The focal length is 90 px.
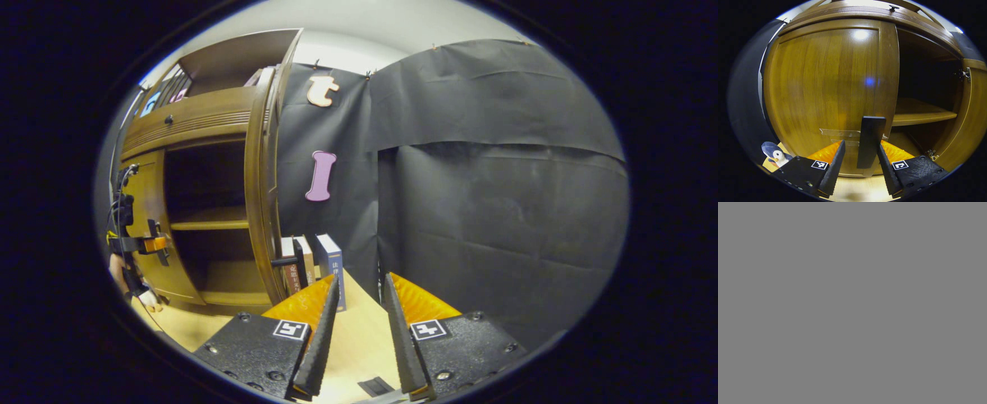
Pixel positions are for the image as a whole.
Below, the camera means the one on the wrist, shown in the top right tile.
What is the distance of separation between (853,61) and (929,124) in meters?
0.40

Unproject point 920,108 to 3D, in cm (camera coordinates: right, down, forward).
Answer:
(18.0, 2.2, 19.0)

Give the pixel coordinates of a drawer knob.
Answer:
[892,7]

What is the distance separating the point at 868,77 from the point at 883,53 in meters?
0.05

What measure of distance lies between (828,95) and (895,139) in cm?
46.0

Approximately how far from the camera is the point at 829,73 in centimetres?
12.0

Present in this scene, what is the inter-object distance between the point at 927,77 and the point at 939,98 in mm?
136

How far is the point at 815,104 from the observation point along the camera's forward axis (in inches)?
5.28

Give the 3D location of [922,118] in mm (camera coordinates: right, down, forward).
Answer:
(130, 37, 127)

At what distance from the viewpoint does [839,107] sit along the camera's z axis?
13.3 cm

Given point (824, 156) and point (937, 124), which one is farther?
point (937, 124)

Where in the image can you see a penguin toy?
(774,153)

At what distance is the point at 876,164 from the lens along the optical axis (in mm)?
152

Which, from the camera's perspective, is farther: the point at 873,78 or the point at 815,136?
the point at 815,136

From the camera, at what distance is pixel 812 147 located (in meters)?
0.17

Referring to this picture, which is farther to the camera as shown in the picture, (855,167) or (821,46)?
(855,167)

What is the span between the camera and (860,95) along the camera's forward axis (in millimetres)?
127

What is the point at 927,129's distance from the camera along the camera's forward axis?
0.906 ft

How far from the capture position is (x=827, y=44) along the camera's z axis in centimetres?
10.6

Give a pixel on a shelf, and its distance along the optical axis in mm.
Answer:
[923,115], 139 mm
